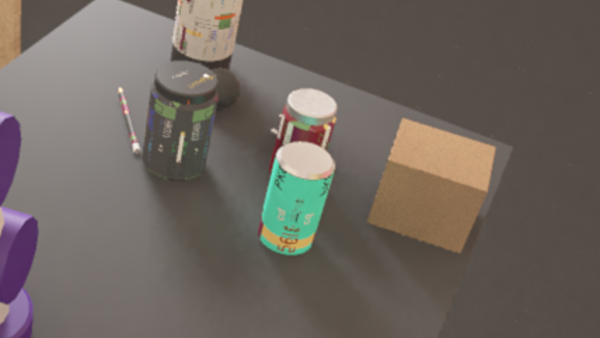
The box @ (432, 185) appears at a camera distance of 112 cm.
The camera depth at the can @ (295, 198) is 104 cm.
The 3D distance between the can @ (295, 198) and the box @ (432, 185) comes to 18 cm.
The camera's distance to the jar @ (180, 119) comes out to 110 cm.
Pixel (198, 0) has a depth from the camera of 127 cm.
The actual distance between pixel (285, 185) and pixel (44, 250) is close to 28 cm.
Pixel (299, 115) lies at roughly 113 cm from the camera.
